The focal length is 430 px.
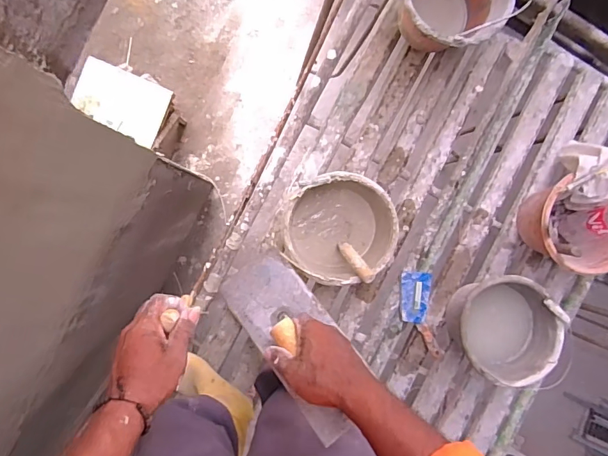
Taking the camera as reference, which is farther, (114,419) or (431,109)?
(431,109)

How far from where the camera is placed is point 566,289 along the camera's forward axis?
4.347 feet

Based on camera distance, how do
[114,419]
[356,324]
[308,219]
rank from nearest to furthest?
1. [114,419]
2. [308,219]
3. [356,324]

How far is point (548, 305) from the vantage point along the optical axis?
110.6cm

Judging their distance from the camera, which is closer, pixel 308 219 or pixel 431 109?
pixel 308 219

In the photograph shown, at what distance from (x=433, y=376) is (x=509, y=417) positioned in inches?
10.66

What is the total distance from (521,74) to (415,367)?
3.070 feet

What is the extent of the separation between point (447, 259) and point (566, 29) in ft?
2.626

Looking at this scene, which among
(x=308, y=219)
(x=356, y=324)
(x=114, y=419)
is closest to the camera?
(x=114, y=419)

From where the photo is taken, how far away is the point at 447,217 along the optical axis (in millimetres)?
1284

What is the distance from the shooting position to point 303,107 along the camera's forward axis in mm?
1210

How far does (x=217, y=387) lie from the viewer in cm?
112.3

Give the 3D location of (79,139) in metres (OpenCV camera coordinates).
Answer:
(-0.347, -0.137, 0.663)

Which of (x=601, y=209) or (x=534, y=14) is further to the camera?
(x=534, y=14)

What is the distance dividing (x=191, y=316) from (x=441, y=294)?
3.125 feet

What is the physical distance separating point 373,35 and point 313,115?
0.946 ft

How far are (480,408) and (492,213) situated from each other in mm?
581

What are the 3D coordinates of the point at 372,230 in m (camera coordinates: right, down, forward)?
(0.181, 0.006, 1.127)

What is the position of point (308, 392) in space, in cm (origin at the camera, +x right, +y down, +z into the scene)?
(0.5, 16.7, 43.7)

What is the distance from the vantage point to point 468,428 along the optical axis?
50.54 inches

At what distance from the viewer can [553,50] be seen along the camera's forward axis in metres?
1.310

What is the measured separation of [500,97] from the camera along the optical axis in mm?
1299

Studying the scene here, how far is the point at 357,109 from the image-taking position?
4.031 feet
